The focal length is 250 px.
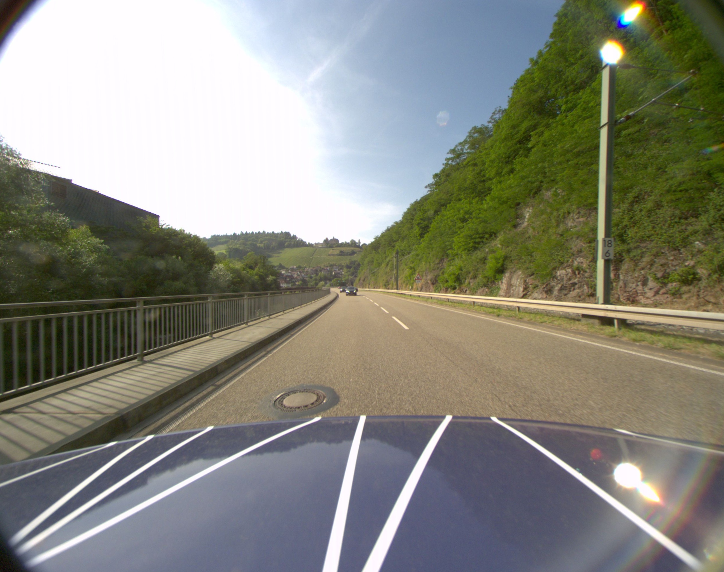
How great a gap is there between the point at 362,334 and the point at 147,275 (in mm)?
32654

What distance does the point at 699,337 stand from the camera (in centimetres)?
528

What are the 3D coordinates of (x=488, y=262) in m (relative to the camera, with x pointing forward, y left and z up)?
(29.87, -14.71, 3.08)

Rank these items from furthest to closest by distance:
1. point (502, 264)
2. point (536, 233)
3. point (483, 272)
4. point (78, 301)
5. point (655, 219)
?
point (483, 272), point (502, 264), point (536, 233), point (78, 301), point (655, 219)

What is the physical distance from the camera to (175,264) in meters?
31.5

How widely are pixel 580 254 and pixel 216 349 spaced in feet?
64.7

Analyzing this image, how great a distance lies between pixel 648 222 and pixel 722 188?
2.38 meters

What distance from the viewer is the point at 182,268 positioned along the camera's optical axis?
103 ft

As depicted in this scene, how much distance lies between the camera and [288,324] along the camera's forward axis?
10.5m

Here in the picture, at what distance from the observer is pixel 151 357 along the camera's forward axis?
5.07 meters

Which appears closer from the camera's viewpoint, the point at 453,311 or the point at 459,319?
the point at 459,319

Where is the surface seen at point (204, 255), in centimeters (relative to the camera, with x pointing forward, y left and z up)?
(4706, 2939, 622)

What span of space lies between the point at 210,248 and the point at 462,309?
47.6 m

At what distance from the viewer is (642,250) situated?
12.4 metres

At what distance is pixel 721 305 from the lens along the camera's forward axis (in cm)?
922

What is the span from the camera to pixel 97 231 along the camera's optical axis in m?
30.3

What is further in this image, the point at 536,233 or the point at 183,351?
the point at 536,233

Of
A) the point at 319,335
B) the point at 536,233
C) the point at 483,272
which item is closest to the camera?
the point at 319,335

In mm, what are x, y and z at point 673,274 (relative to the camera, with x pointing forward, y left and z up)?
(10854, -13222, 612)

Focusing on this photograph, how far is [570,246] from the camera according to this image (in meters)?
16.8

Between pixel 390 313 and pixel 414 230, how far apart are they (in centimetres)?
6393

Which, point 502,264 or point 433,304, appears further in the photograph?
point 502,264

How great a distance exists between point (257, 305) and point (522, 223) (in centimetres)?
2745
